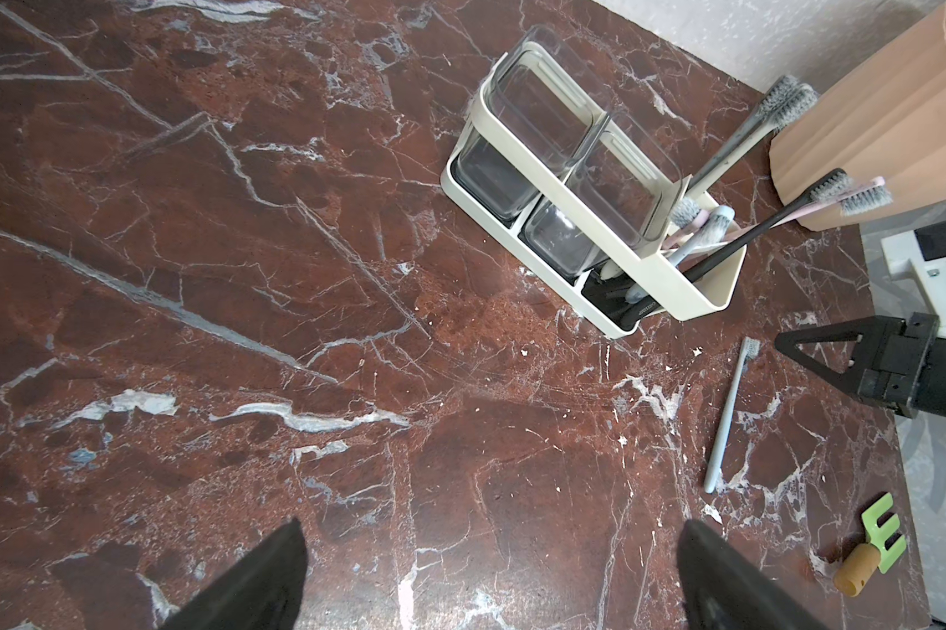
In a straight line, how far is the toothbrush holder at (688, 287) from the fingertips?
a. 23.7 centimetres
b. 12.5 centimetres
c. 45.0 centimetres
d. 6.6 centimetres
a
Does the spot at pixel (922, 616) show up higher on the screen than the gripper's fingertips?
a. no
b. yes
a
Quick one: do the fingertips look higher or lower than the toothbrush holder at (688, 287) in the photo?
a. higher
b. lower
b
